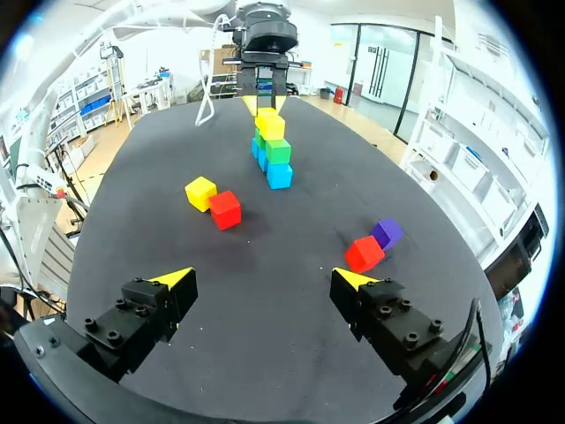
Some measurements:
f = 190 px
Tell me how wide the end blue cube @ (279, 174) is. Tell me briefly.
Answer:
36 mm
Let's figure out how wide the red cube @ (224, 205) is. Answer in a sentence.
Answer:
It measures about 34 mm.
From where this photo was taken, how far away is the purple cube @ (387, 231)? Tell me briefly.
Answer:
Roughly 196 mm.
